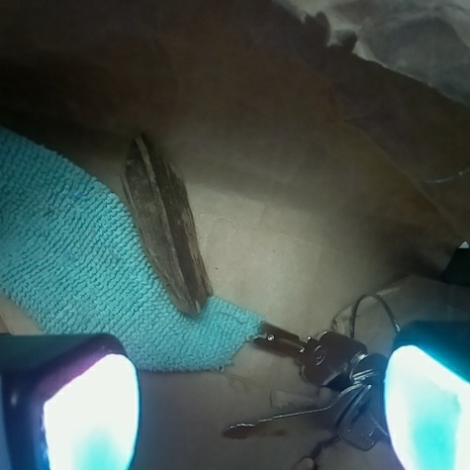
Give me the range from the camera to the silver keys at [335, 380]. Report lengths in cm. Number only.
13.7

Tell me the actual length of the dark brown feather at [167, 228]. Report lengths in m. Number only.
0.069

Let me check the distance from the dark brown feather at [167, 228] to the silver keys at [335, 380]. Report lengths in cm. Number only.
9.4

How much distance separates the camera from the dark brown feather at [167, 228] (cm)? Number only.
11.8

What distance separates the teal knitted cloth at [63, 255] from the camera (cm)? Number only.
11.1

